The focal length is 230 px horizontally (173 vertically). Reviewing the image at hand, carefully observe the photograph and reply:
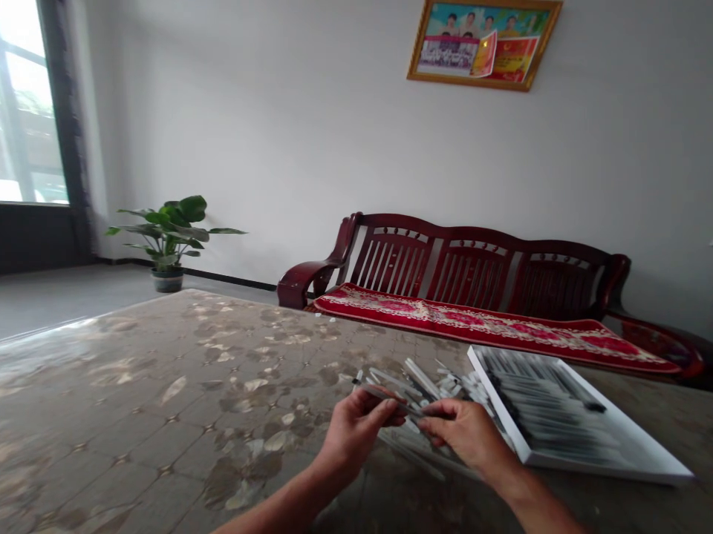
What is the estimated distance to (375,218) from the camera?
1444mm

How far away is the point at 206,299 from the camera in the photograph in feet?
2.601

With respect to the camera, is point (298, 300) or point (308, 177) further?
point (308, 177)

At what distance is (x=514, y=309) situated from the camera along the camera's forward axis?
133.4cm

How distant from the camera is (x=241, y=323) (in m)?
0.665

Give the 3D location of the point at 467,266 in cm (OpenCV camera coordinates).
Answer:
(69.9, -0.9, 138.2)

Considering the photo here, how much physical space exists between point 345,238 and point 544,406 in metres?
1.321

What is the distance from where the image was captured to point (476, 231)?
1.361m

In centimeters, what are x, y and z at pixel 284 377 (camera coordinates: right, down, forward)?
(-13.2, 27.9, 47.5)

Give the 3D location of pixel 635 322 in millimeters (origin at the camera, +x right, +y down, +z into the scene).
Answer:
(1493, 399, 1047)

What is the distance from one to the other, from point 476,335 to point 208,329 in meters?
0.923

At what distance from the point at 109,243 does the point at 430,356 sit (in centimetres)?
289.0

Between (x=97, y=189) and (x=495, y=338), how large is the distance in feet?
9.647

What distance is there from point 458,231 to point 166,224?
69.58 inches

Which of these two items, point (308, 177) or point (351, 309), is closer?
point (351, 309)

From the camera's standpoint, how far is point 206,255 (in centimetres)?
189.6

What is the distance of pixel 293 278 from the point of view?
104.2 centimetres

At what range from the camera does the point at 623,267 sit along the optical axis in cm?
117.5

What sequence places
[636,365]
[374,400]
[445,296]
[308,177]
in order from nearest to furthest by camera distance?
[374,400] < [636,365] < [445,296] < [308,177]

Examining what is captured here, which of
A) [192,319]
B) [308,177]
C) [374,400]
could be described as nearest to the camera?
[374,400]

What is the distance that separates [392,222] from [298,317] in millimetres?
993

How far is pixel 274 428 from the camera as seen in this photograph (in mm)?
370

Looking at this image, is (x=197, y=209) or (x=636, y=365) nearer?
(x=636, y=365)
